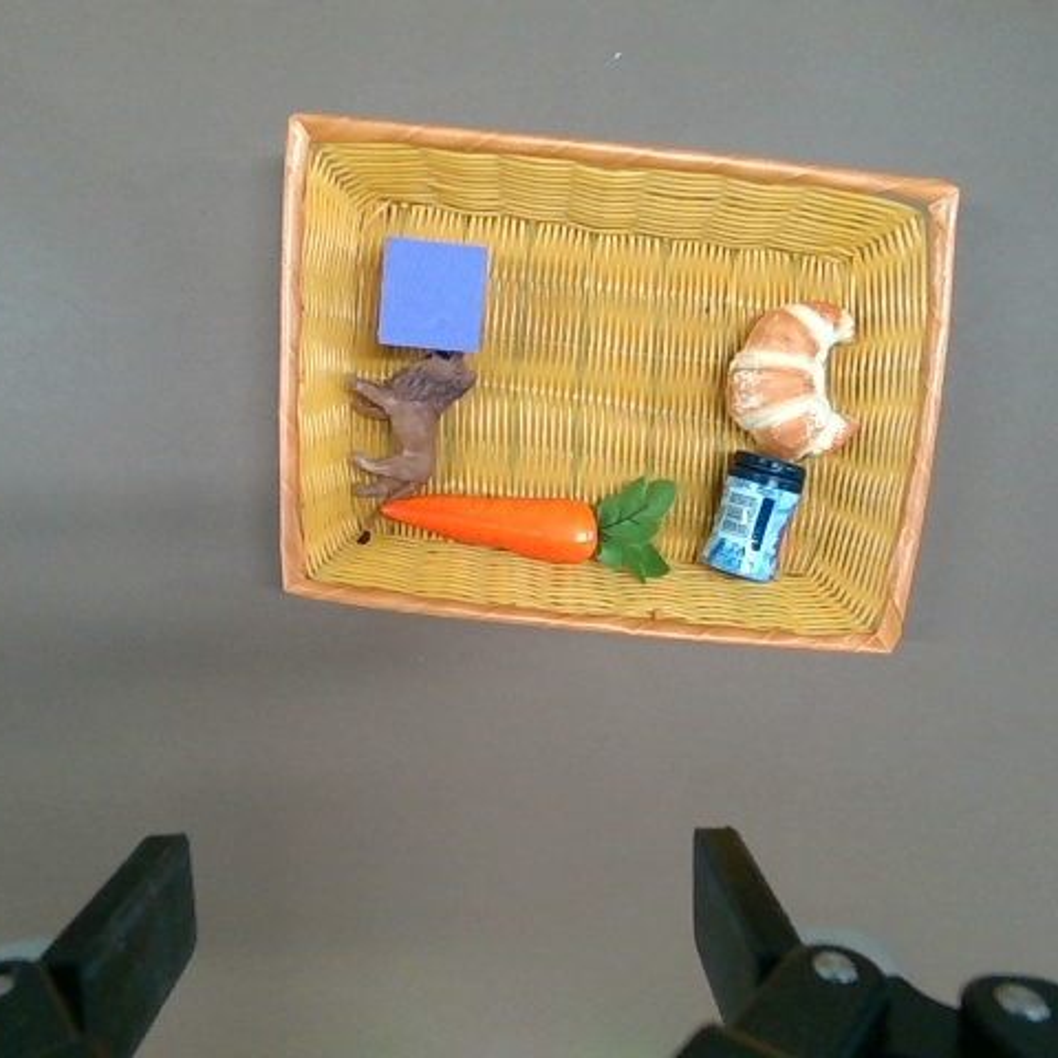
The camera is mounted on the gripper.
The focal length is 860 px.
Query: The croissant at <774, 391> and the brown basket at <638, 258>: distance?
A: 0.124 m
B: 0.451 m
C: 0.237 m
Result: A
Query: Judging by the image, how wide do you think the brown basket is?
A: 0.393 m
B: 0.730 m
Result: A
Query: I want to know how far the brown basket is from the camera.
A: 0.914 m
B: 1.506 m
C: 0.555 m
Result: C
